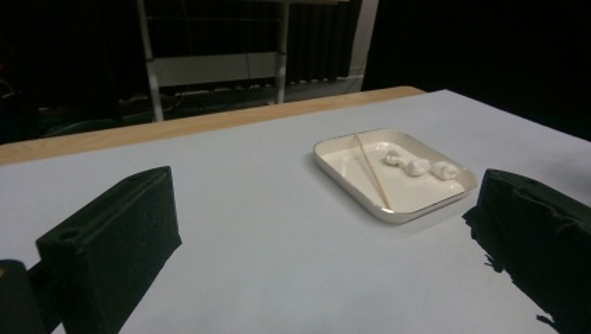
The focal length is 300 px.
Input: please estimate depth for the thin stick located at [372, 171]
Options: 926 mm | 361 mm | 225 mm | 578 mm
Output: 361 mm
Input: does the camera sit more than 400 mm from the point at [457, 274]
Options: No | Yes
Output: No
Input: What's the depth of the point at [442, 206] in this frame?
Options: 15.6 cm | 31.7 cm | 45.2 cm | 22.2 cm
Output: 31.7 cm
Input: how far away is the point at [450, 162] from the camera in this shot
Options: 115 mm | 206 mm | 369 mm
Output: 369 mm
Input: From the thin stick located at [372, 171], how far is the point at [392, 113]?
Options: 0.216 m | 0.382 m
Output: 0.216 m
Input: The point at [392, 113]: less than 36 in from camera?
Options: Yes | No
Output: Yes
